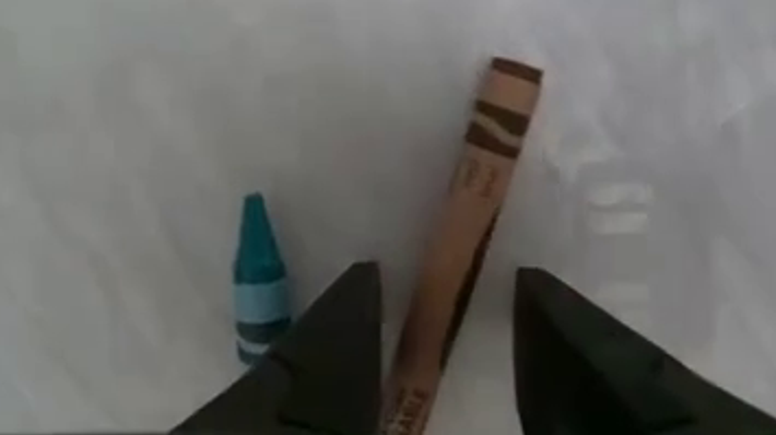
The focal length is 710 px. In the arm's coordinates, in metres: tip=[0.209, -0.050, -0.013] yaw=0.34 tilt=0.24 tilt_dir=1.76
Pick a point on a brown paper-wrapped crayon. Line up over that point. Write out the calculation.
Brown paper-wrapped crayon: at (462, 245)
Spot straight below the gripper: (447, 299)
Offset right in the image ~ 0.000 m
Offset up in the image ~ 0.012 m
Image right, in the arm's axes = (cos(yaw), sin(yaw)) = (cos(0.34), sin(0.34)) = (0.943, 0.333)
Image up, in the arm's axes = (-sin(yaw), cos(yaw)) = (-0.333, 0.943)
Move = offset right * image right + offset up * image up = 0.000 * (0.943, 0.333) + 0.012 * (-0.333, 0.943) = (-0.004, 0.011) m
Target = tip + move = (0.209, -0.050) + (-0.004, 0.011) = (0.205, -0.039) m
Distance to move = sqrt((-0.004)**2 + 0.011**2) = 0.012 m
Already lined up (within 0.02 m)? 0.012 < 0.02, so yes
